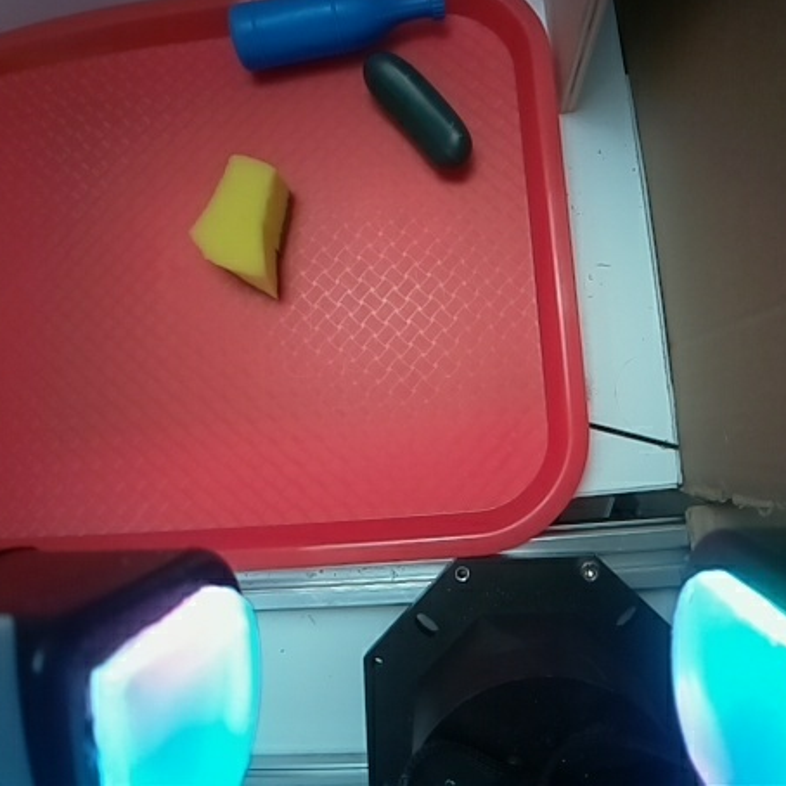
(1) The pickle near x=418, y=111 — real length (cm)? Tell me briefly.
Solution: The actual length of the pickle near x=418, y=111 is close to 7.6 cm.
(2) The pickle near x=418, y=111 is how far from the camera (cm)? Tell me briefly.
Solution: Measured from the camera, the pickle near x=418, y=111 is 29.9 cm away.
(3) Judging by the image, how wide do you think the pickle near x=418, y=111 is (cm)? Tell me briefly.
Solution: The real-world width of the pickle near x=418, y=111 is close to 2.8 cm.
